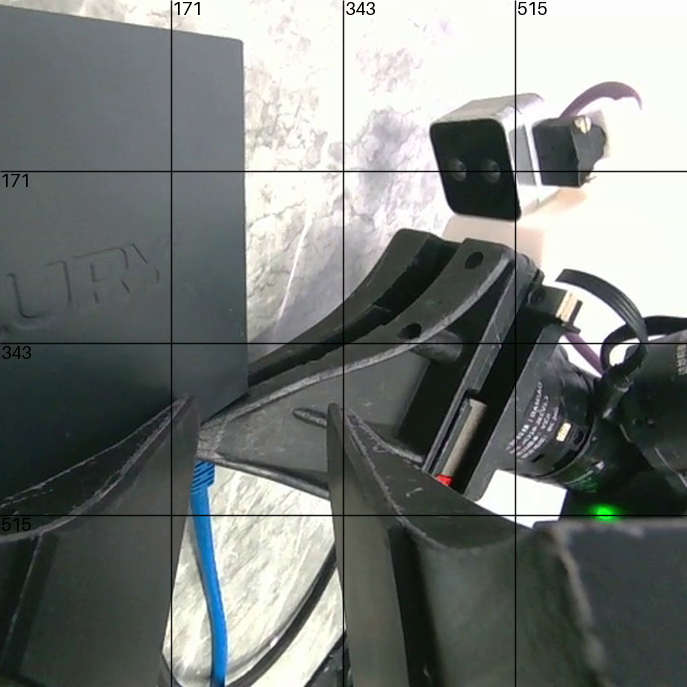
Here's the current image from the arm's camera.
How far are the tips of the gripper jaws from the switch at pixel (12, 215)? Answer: 77 mm
